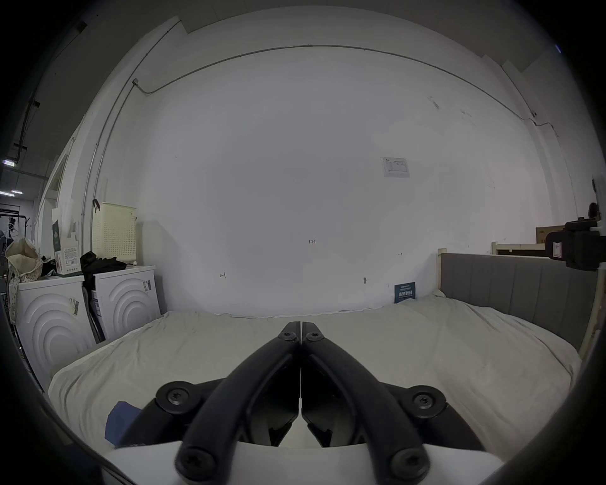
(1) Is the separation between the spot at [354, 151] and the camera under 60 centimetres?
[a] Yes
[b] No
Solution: b
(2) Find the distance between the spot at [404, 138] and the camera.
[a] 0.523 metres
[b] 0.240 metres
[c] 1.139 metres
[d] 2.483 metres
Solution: c
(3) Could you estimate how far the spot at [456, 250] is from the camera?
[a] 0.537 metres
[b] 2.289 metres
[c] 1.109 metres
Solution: c
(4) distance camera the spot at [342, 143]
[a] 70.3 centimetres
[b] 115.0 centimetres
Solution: b
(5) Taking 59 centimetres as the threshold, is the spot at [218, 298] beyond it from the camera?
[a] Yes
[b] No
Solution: a
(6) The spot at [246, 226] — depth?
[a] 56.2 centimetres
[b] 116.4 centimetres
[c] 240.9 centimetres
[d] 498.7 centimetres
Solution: b
